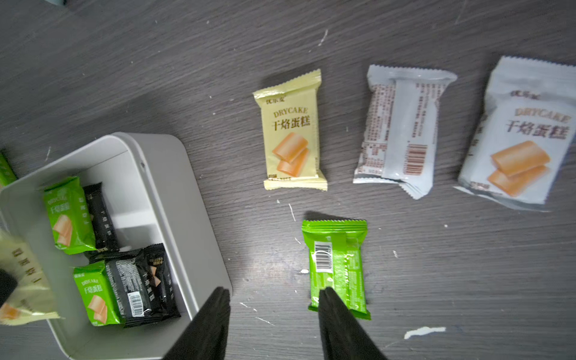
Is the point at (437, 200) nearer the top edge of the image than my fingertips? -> Yep.
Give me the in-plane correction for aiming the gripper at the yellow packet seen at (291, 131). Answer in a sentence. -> You'd go 0.8 cm right and 4.8 cm up.
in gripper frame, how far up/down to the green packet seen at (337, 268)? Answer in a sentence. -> It's 5.2 cm down.
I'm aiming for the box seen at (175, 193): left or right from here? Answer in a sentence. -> That's left.
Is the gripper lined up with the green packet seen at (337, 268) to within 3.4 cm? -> Nope
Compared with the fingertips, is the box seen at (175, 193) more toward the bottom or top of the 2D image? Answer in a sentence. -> The box seen at (175, 193) is closer to the top edge than the fingertips.
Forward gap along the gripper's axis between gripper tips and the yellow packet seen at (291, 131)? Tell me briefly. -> About 10.0 cm, forward only.
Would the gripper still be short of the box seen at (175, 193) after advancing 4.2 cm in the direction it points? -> Yep
